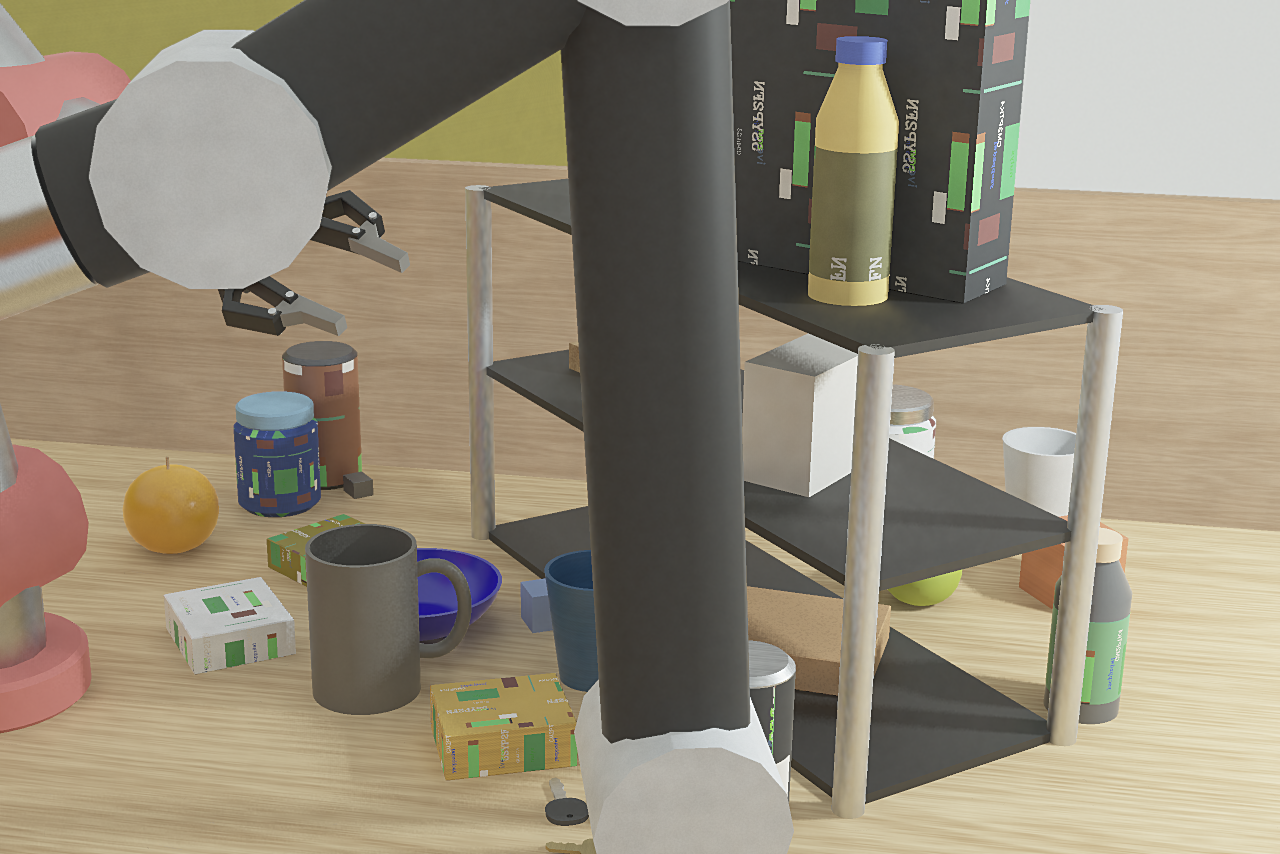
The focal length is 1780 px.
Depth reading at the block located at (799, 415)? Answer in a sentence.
The depth at the block located at (799, 415) is 45.8 inches.
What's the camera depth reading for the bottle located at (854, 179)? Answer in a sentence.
From the viewpoint of this photo, the bottle located at (854, 179) is 41.7 inches away.
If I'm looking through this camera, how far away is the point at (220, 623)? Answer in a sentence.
The image puts the point at (220, 623) at a depth of 49.8 inches.
